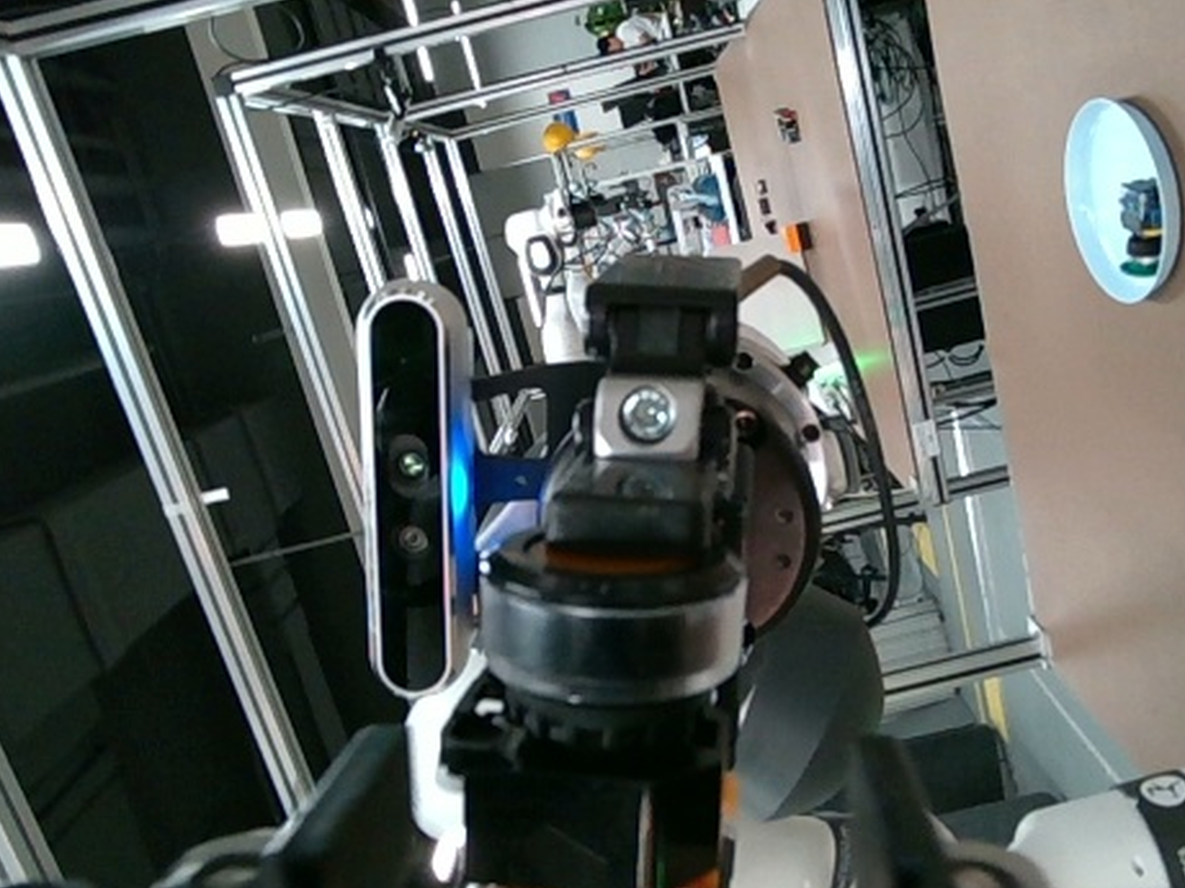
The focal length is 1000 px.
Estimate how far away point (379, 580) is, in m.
0.273
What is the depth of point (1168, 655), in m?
1.038
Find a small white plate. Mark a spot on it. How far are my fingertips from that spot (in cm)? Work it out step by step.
Where the fingertips would meet: pixel (636, 775), depth ≈ 16.4 cm
Small white plate: pixel (1116, 145), depth ≈ 84.9 cm
Forward = object depth - fingertip depth = 84.9 - 16.4 = 68.5 cm
Right of the fingertips ≈ 36.6 cm
Down from the fingertips ≈ -28.9 cm
Straight-line distance = √(forward² + right² + down²) = √(68.5² + 36.6² + (-28.9)²) = 82.9 cm
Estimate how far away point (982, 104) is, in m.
1.189
